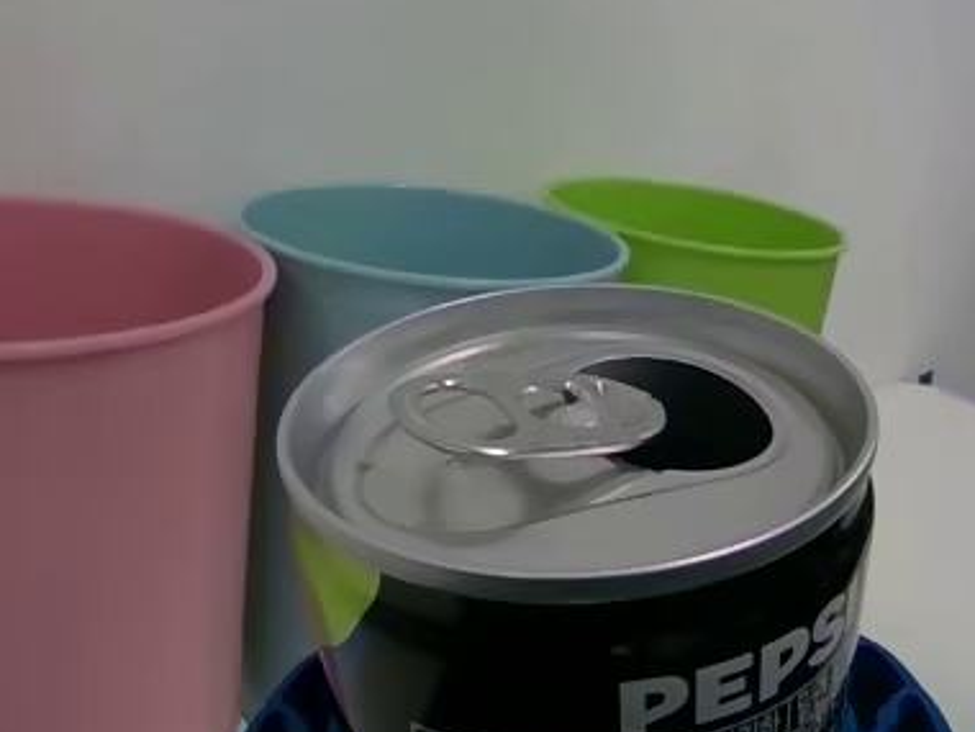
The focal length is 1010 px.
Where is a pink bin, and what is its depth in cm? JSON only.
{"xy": [124, 383], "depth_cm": 26.9}
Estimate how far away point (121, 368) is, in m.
0.266
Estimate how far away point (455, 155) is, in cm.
53.7
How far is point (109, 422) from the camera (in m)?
0.271
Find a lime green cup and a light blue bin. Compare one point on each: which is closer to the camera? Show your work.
Lime green cup: at (758, 252), depth ≈ 47.4 cm
Light blue bin: at (334, 265), depth ≈ 35.5 cm
Depths: 35.5 < 47.4
Closer: light blue bin
